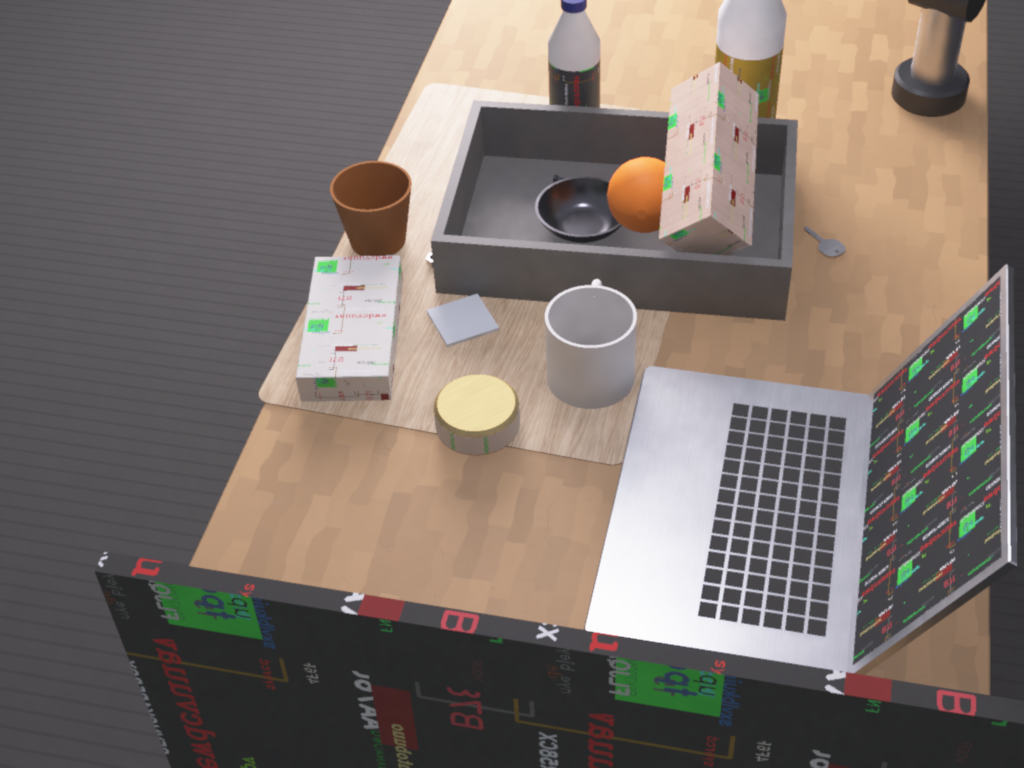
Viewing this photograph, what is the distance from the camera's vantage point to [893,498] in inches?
51.96

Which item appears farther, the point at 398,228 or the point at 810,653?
the point at 398,228

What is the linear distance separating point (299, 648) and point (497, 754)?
19.8cm

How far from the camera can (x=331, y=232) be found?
2.65 meters

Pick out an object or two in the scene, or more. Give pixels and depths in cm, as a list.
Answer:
- bottle (574, 58): 169.8 cm
- key (827, 245): 165.5 cm

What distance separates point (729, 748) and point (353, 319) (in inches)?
24.18

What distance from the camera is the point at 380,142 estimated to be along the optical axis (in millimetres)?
2836

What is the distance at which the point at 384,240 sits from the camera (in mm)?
1648

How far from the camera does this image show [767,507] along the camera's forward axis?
1379 mm

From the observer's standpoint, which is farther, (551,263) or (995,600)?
(995,600)

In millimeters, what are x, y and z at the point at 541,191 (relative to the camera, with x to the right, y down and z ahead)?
(35, -227, 1740)

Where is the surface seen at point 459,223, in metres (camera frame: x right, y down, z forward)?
(-0.059, -0.181, 1.670)

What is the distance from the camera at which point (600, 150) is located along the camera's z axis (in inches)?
69.32

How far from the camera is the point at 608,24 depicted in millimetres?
1997

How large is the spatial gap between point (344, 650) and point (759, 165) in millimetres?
832

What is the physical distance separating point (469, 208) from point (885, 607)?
72.0 cm

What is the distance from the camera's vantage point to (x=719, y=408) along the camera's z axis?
147.2 centimetres
